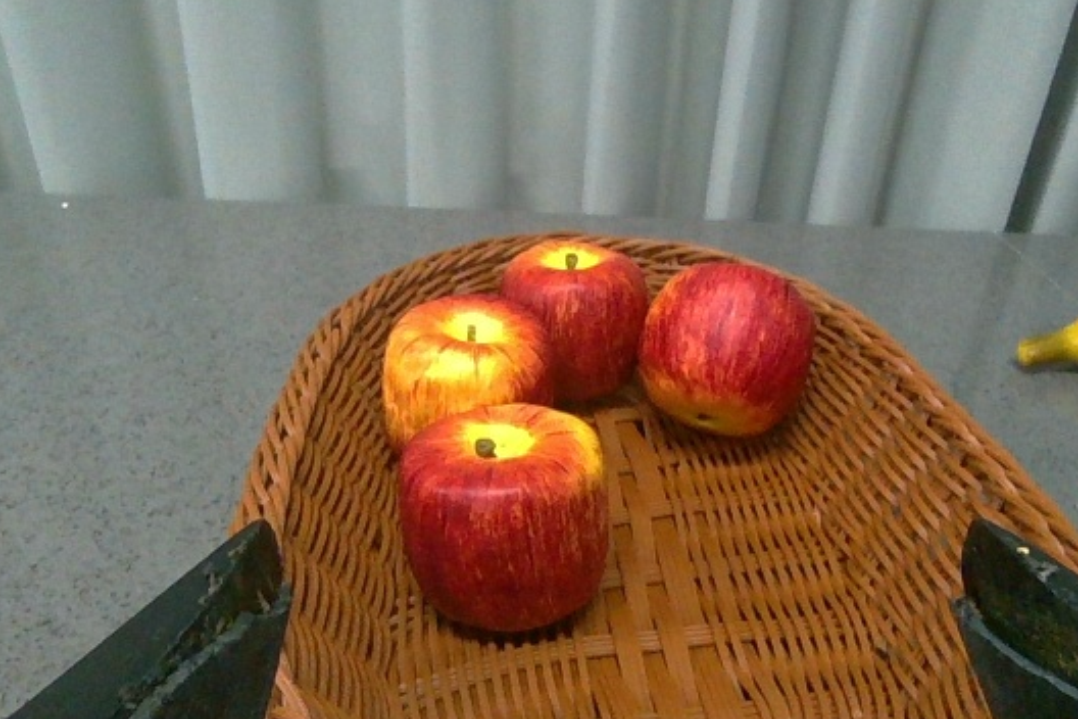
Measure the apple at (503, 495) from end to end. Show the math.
True size ≈ 7.1 cm
Opposite edges: (503, 405), (503, 632)
Apparent size = 632 − 405 = 227 px
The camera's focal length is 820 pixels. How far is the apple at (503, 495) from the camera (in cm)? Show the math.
Depth = focal length × true size / apparent size = 820 × 7.1 / 227 = 25.6 cm
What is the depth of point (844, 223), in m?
0.655
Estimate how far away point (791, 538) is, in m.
0.310
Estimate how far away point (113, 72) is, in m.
0.638
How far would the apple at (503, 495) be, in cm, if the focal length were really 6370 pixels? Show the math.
Depth = focal length × true size / apparent size = 6370 × 7.1 / 227 = 199.2 cm
